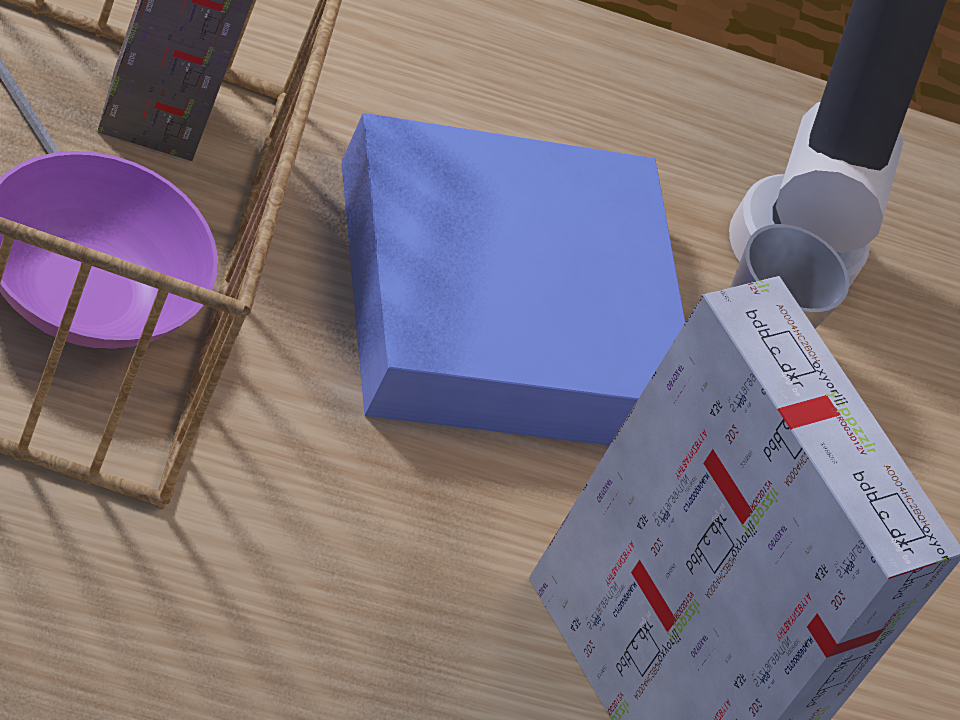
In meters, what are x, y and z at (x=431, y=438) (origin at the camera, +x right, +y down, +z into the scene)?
(-0.033, 0.053, 1.889)

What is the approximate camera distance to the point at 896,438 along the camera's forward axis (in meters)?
2.03

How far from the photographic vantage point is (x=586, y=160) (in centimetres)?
202.3

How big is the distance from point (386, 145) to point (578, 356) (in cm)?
20.8

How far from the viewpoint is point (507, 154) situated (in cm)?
200.0

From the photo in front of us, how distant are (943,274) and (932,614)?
328 mm

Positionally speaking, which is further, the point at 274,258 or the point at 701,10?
the point at 701,10

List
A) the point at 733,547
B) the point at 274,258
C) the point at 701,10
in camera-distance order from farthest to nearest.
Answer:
the point at 701,10 → the point at 274,258 → the point at 733,547

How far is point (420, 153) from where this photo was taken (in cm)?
197.2

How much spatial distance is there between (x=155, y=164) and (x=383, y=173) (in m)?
0.16

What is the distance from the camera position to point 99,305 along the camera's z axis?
1.86 meters

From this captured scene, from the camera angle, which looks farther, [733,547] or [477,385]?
[477,385]

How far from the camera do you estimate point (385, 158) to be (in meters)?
1.96

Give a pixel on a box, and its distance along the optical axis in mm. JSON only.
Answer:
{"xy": [506, 279], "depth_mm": 1924}

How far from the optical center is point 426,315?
1880 millimetres

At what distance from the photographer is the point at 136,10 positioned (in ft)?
6.22

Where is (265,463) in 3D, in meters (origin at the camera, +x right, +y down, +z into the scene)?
(-0.140, 0.068, 1.830)

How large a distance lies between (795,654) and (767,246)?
468 mm
